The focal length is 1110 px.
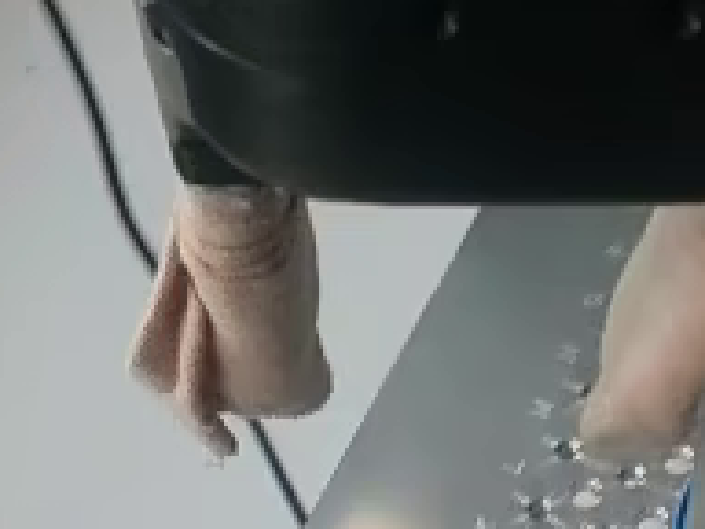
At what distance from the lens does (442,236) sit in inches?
14.90

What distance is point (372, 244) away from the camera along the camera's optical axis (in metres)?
0.383

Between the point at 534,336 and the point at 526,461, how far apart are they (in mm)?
42

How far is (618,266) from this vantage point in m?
0.354

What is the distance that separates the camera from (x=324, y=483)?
0.352 m

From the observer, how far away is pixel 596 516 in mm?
313

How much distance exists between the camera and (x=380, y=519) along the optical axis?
1.074 ft

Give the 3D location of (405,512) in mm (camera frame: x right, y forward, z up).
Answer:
(16, 327, -73)

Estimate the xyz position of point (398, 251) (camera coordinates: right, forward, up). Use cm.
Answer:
(1.6, 37.9, 0.4)

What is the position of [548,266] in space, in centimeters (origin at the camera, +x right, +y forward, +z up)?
(6.4, 35.9, -0.1)

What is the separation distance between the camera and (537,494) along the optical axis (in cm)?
32.1

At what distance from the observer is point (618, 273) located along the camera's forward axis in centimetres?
35.3

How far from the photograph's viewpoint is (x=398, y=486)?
1.087ft
